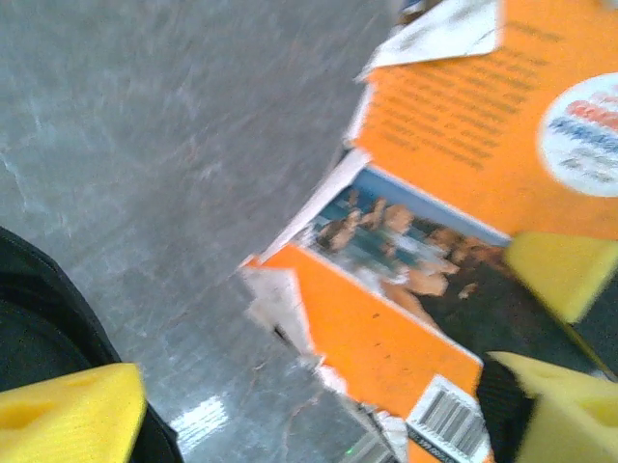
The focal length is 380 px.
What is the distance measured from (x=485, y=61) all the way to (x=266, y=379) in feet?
1.039

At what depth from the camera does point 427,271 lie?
0.178 meters

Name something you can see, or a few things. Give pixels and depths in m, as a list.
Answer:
- book (455, 164): 0.172 m

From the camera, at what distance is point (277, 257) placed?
192 mm

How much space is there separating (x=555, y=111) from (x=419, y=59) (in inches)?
2.43

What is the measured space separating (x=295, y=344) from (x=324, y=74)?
0.361 meters

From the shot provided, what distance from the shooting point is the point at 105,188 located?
0.297 m

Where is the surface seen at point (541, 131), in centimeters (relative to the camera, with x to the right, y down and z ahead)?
(10.1, -4.3, 16.1)

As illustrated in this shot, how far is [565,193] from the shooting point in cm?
15.7

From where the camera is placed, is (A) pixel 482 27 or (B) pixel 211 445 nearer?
(A) pixel 482 27

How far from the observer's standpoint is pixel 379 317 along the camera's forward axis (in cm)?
18.2

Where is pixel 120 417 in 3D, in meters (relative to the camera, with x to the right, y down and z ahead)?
(-0.043, 0.043, 0.088)

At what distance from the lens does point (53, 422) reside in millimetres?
66

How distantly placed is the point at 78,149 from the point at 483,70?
10.98 inches

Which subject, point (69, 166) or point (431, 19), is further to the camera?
point (69, 166)

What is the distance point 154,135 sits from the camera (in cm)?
32.3

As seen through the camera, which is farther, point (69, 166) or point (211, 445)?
point (211, 445)

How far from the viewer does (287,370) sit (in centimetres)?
38.0
